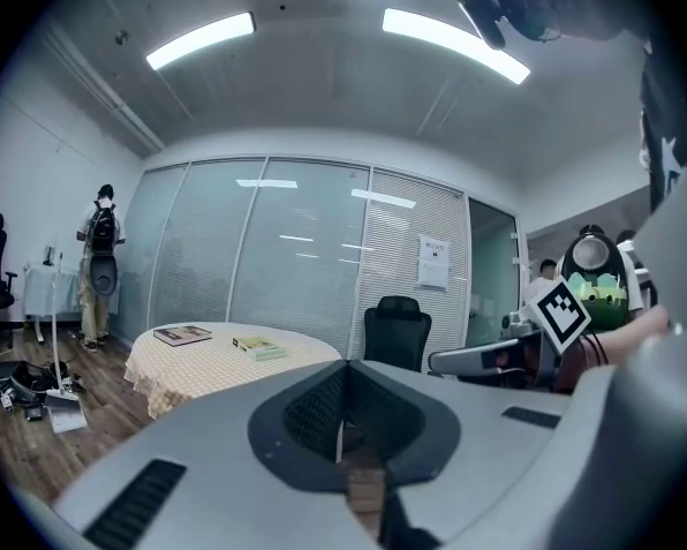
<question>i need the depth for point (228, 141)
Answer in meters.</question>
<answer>Approximately 1.56 metres.</answer>
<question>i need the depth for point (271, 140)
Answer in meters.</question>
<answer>Approximately 1.59 metres.</answer>
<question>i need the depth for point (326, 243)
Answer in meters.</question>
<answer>Approximately 1.48 metres.</answer>
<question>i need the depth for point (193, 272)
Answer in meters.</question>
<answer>Approximately 1.37 metres.</answer>
